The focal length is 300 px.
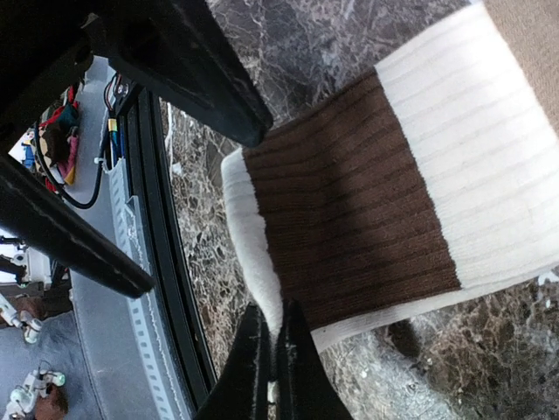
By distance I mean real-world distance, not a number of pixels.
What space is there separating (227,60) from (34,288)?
99.8 centimetres

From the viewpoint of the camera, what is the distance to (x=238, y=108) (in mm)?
70

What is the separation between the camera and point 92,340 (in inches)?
16.39

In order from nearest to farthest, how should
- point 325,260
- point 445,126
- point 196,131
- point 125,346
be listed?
point 445,126 < point 325,260 < point 196,131 < point 125,346

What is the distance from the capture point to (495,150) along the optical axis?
0.233 ft

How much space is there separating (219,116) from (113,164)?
26.9 centimetres

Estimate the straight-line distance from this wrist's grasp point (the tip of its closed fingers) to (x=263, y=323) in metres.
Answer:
0.01

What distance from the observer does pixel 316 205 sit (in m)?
0.11

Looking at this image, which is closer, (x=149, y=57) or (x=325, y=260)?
(x=149, y=57)

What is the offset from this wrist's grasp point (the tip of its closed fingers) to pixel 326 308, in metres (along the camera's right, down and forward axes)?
(0.019, 0.005, 0.021)

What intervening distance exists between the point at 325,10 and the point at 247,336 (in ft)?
0.44

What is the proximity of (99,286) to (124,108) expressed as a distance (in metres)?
0.23

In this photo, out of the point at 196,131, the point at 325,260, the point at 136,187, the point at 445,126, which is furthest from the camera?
the point at 136,187

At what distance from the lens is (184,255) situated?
19.1 centimetres

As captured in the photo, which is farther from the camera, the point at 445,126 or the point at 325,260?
the point at 325,260

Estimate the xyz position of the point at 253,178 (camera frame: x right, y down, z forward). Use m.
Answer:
(-0.006, -0.012, 0.111)

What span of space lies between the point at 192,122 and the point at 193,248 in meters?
0.08

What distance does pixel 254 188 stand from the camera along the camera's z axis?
4.29 inches

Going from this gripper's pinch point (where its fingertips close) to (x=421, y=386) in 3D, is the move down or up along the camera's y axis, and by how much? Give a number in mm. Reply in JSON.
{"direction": "down", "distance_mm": 33}

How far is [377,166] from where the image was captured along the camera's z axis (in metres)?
0.10

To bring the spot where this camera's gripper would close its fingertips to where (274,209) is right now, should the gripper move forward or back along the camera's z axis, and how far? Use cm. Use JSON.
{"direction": "forward", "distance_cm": 2.6}

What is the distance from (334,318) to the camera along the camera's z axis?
0.10 m

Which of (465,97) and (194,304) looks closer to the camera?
(465,97)

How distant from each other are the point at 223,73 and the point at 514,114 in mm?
84

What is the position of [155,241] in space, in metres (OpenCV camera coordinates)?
(-0.090, 0.024, 0.221)

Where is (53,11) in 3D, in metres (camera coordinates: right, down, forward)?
(-0.073, -0.066, 0.066)

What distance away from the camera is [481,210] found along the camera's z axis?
0.244ft
